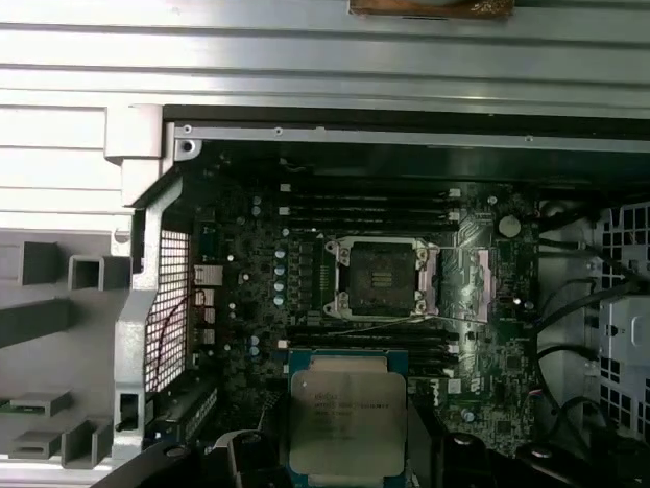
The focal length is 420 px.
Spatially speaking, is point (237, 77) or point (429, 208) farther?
point (237, 77)

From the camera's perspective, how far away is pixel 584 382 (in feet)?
1.270

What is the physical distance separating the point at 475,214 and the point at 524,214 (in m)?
0.045

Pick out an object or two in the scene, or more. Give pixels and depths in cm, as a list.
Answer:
- motherboard socket [383,273]: 37.2 cm

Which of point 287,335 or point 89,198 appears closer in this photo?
point 287,335

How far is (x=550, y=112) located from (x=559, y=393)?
0.267 m

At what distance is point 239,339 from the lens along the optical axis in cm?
37.0

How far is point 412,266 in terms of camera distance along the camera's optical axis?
1.215 ft

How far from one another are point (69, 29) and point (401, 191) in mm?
356

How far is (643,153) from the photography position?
0.229m

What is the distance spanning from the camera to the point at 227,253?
37.3 cm

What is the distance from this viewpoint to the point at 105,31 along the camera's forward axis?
39.7 centimetres

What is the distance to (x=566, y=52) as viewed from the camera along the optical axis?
15.70 inches

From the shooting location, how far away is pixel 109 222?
15.43 inches

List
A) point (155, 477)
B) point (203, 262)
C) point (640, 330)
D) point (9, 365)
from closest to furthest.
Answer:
point (155, 477)
point (640, 330)
point (203, 262)
point (9, 365)

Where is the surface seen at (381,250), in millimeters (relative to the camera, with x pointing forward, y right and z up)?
(372, 51, -6)

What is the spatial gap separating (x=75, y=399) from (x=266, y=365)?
18.6 centimetres

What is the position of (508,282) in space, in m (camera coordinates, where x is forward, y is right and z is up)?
(0.375, 0.167, -0.035)
